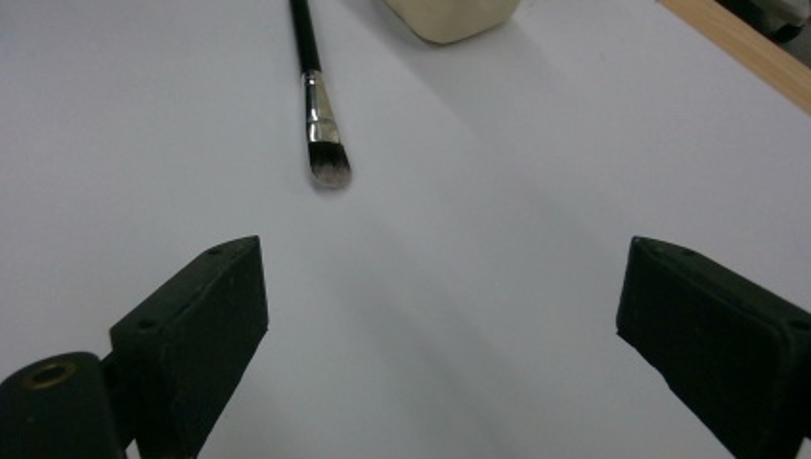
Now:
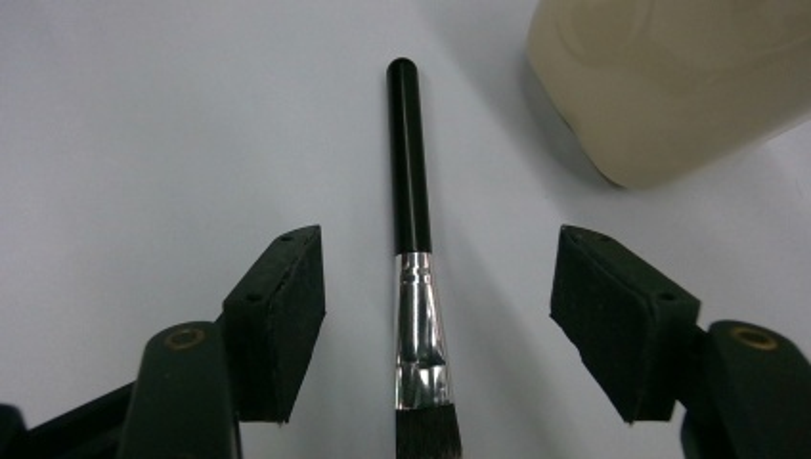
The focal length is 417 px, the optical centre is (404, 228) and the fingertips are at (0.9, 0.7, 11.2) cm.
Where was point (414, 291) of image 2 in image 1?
[313, 90]
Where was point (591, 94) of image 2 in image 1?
out of view
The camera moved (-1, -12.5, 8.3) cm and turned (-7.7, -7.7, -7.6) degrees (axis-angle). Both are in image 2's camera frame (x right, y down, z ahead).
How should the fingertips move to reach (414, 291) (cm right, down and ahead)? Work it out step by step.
Match in image 1: (313, 90)
Lens distortion: small
Without the rotation = (313, 90) rotated by (7.7, 7.7, 7.6) degrees = (390, 20)
Disparity in y = 20 - 291 = -271 px
Pixels from centre = 20 - 228 = -208 px
Depth = (focal length · move down - pixels from centre · move ahead) / disparity = (417 · (-12.5) - (-208) · 8.3) / (-271) = (-5212.5 - (-1726.4)) / (-271) = -3486.1 / (-271) = 12.9 cm
Right of the camera = (x - centre x) · depth / focal length = (414 - 404) · 12.9 / 417 = 0.3 cm
Down from the camera = (y - centre y) · depth / focal length = (291 - 228) · 12.9 / 417 = 1.9 cm
Offset = (right, down, depth) - fingertips = (0.3, 1.9, 12.9) - (0.9, 0.7, 11.2) = (-0.6, 1.2, 1.7) cm
Between the fingers? maybe
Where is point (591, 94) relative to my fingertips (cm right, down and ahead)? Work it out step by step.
Match in image 1: out of view, so can't triangulate
Estimated depth ≈ 13.4 cm
Right of the camera = (x - centre x) · depth / focal length = (591 - 404) · 13.4 / 417 = 6.0 cm
Down from the camera = (y - centre y) · depth / focal length = (94 - 228) · 13.4 / 417 = -4.3 cm
Offset = (right, down, depth) - fingertips = (6.0, -4.3, 13.4) - (0.9, 0.7, 11.2) = (5.1, -5.0, 2.2) cm
Between the fingers? no
